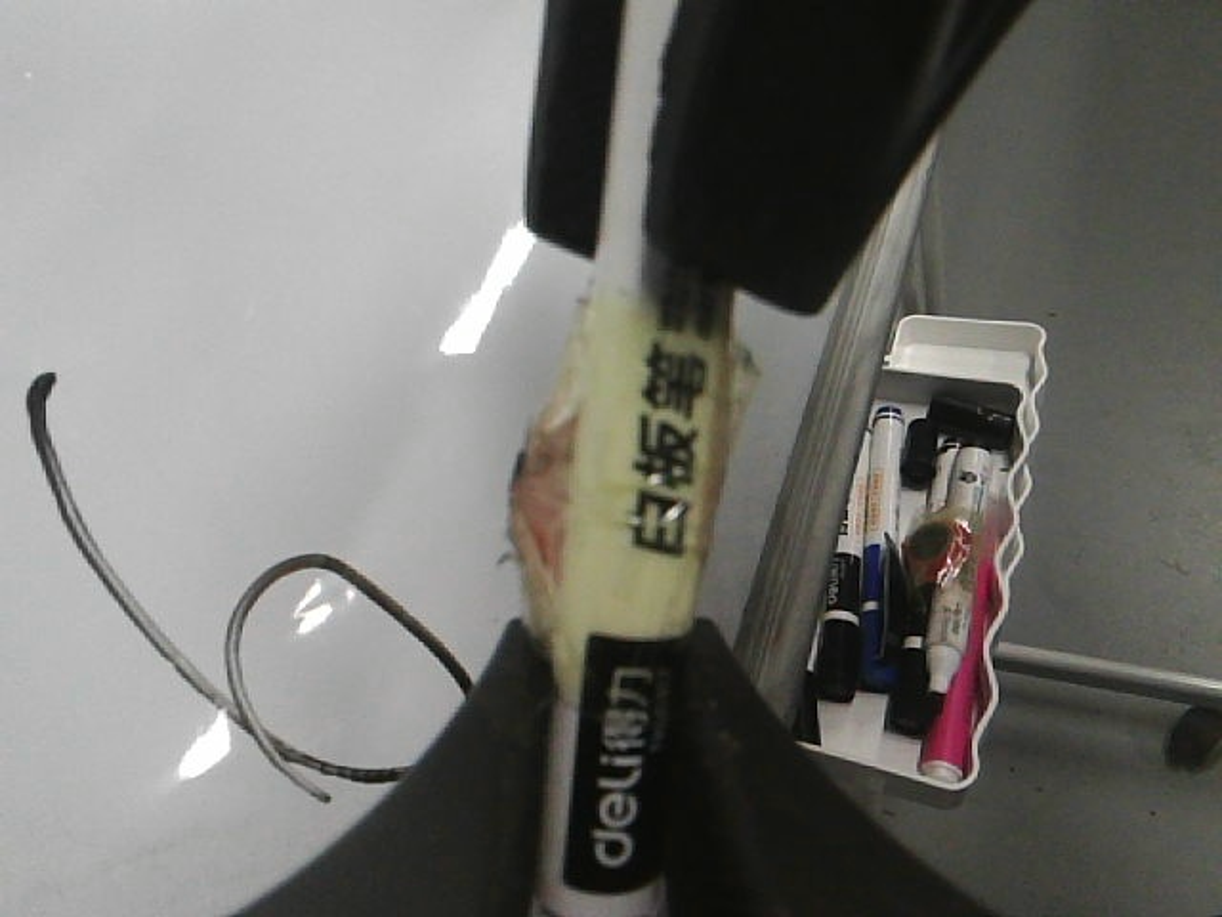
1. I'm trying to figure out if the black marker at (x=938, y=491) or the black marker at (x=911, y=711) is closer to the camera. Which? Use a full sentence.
Of the two, the black marker at (x=938, y=491) and the black marker at (x=911, y=711), the one nearest the camera is the black marker at (x=911, y=711).
